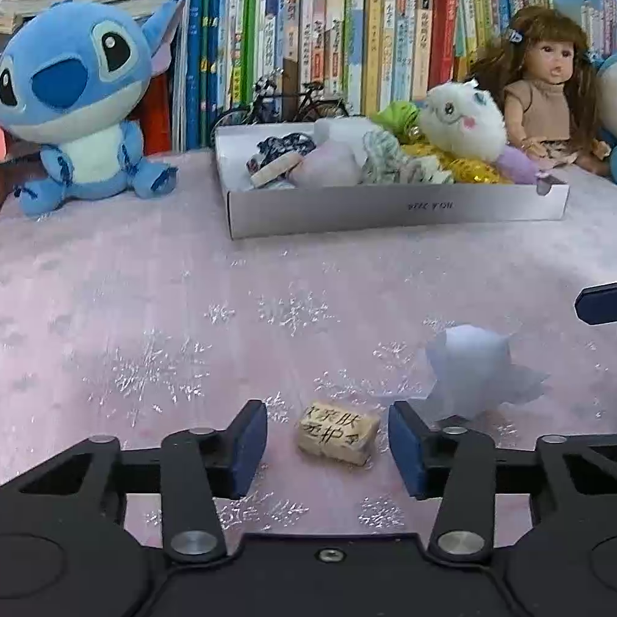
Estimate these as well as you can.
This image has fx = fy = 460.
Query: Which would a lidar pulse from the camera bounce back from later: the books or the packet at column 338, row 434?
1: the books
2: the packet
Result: 1
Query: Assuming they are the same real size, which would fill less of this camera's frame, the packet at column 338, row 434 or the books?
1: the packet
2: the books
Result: 2
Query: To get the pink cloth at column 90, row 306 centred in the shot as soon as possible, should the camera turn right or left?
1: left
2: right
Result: 1
